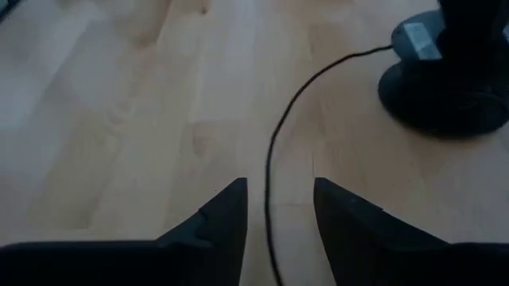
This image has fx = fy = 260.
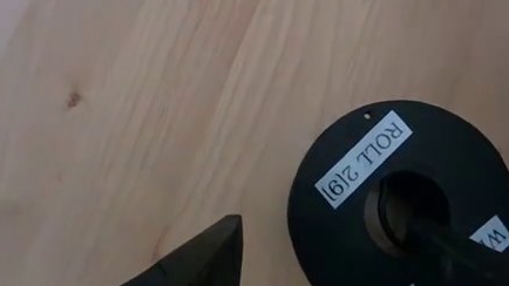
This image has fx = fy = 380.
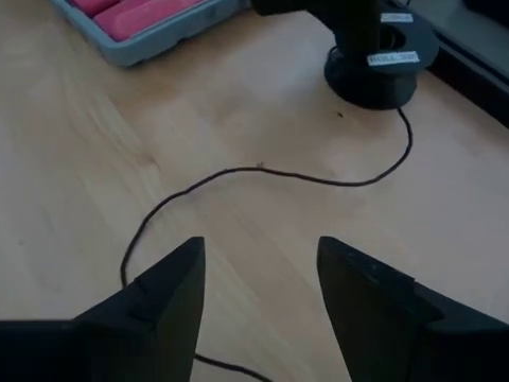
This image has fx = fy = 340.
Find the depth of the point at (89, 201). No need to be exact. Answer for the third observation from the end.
approx. 15 cm

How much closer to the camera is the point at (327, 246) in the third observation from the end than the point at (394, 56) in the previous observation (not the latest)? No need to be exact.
6 cm

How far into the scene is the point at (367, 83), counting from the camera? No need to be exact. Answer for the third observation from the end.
approx. 17 cm

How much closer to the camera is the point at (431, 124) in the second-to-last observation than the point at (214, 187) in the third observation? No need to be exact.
10 cm

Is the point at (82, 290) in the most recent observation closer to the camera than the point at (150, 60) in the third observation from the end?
yes

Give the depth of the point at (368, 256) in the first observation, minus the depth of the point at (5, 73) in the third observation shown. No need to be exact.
-17 cm

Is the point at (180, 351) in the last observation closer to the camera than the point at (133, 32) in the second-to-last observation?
yes

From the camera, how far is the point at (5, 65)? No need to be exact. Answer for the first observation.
approx. 24 cm

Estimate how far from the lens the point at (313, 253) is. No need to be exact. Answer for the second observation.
approx. 10 cm

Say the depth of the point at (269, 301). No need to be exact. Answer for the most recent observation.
approx. 18 cm

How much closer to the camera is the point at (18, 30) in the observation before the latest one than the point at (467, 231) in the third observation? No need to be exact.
5 cm

